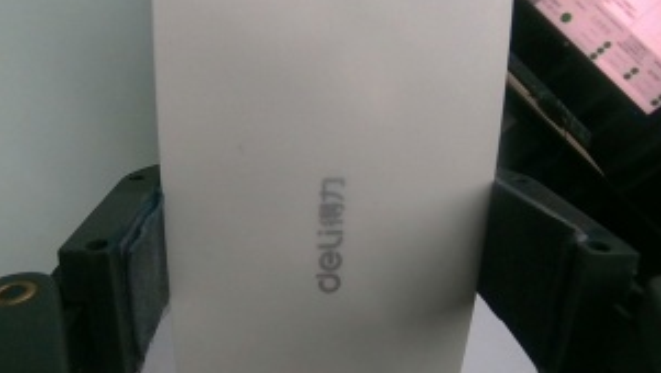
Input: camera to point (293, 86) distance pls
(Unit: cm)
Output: 8.5
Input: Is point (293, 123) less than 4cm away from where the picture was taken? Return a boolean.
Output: False
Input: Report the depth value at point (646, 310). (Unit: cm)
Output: 6.9
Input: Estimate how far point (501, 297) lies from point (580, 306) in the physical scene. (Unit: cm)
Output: 1.9
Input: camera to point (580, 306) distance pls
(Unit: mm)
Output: 74
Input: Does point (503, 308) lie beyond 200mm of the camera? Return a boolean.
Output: False
